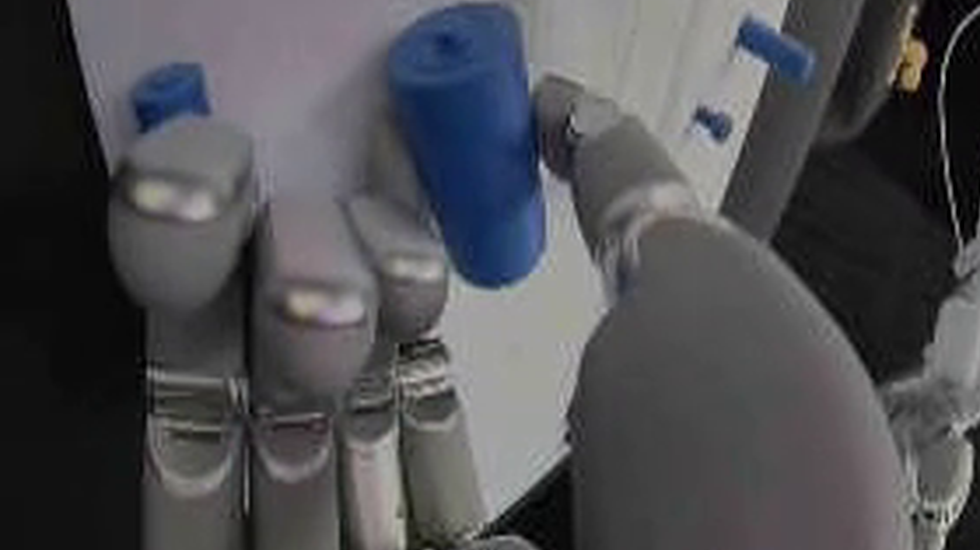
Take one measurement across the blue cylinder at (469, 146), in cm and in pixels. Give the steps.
True size ≈ 3.1 cm
Endpoints: (413, 155), (534, 137)
Apparent size = √((534 − 413)² + (155 − 137)²) = 122 px
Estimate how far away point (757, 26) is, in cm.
21.2
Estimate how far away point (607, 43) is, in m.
0.163
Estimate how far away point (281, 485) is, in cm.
8.2
